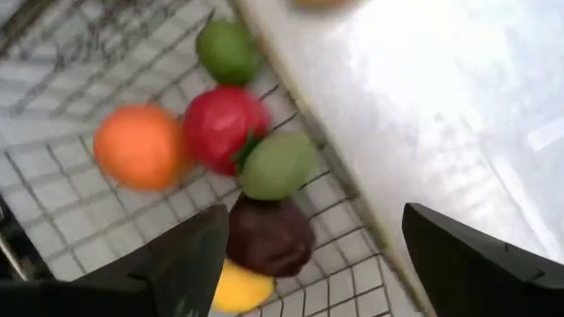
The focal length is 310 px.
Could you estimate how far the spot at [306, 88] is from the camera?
The depth of the spot at [306, 88] is 0.266 meters.
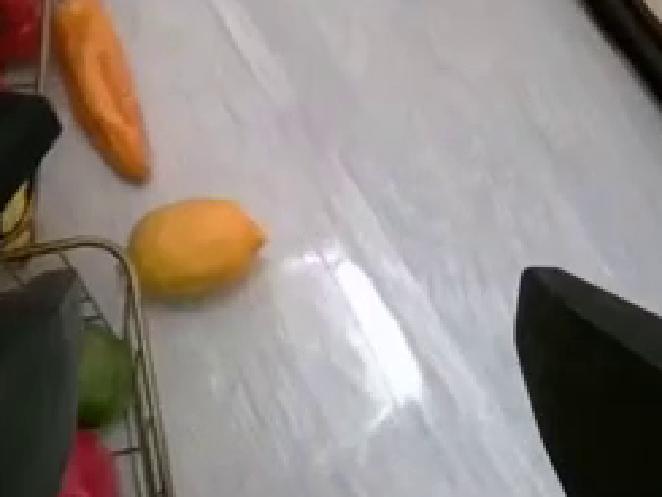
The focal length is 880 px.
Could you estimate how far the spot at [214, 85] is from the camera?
The depth of the spot at [214, 85] is 0.546 meters.
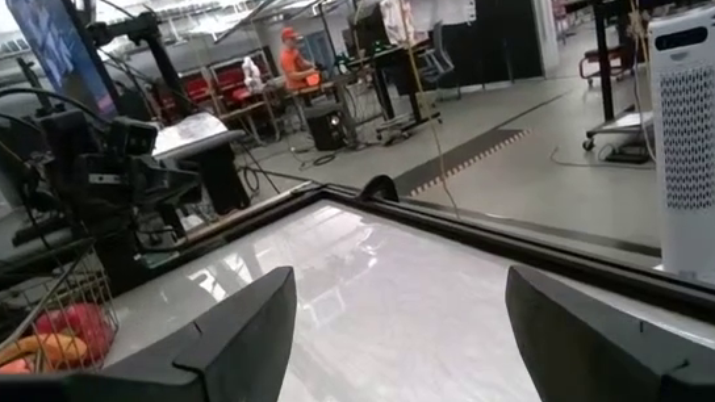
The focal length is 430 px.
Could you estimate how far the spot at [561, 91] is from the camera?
The depth of the spot at [561, 91] is 4.771 meters.
